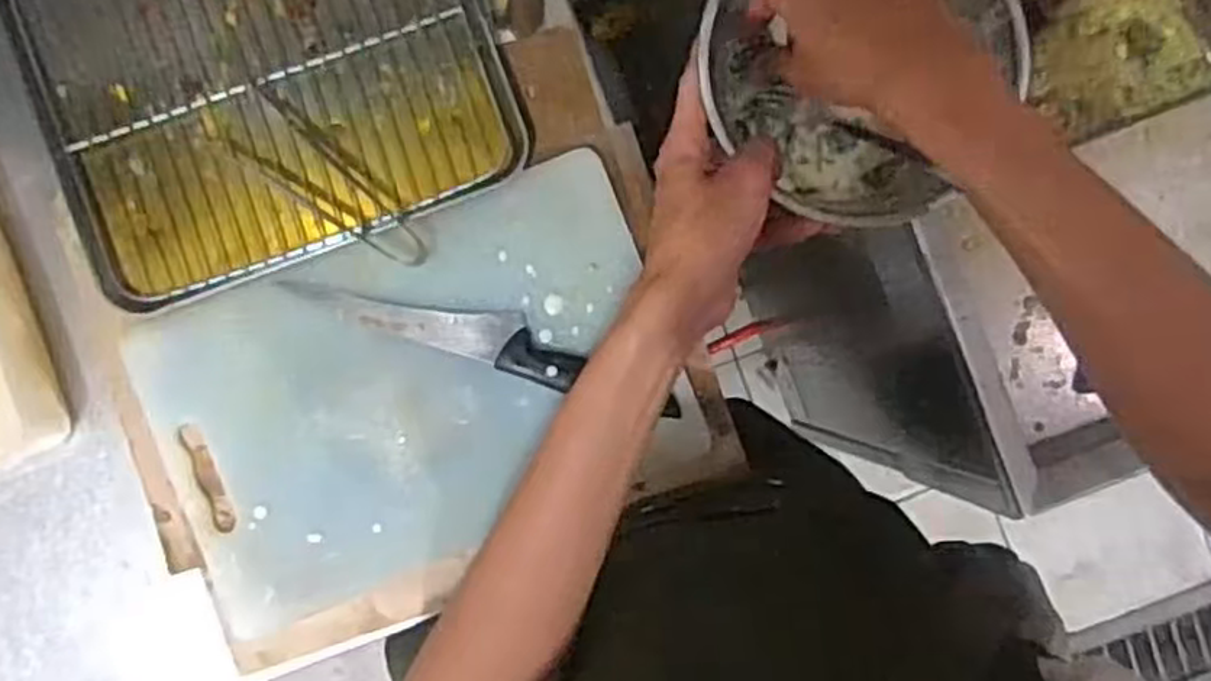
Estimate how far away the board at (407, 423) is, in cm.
65.2
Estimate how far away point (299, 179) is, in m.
0.631
